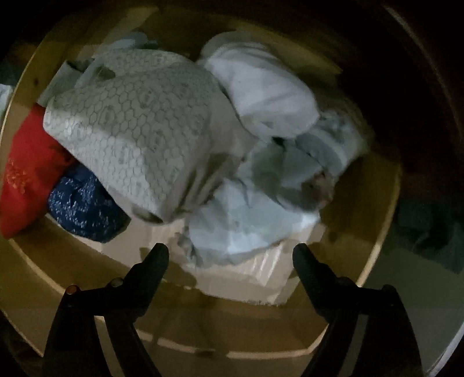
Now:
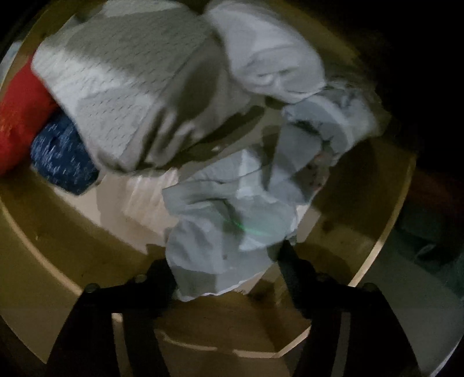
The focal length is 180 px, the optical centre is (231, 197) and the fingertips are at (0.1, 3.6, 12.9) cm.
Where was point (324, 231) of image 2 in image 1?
[330, 241]
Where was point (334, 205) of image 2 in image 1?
[337, 218]
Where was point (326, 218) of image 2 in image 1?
[331, 229]
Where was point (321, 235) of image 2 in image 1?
[329, 245]
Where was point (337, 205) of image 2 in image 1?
[339, 218]
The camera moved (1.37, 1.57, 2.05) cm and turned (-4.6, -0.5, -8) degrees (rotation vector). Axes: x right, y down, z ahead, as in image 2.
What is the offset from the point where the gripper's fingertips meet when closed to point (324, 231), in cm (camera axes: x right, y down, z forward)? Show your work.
In image 1: (330, 241)
Lens distortion: too large to triangulate
Depth by eye ≈ 13.8 cm
Right of the camera ≈ 8.0 cm
Down from the camera ≈ 3.0 cm
Offset = (right, down, depth) - fingertips = (8.0, 3.0, 13.8) - (0.1, 3.6, 12.9) = (7.9, -0.6, 0.9) cm
Between the fingers? no
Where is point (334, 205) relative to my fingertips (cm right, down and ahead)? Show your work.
In image 1: (337, 218)
Lens distortion: too large to triangulate
Depth by eye ≈ 13.9 cm
Right of the camera ≈ 9.1 cm
Down from the camera ≈ 0.8 cm
Offset = (right, down, depth) - fingertips = (9.1, 0.8, 13.9) - (0.1, 3.6, 12.9) = (9.0, -2.8, 1.0) cm
Between the fingers? no
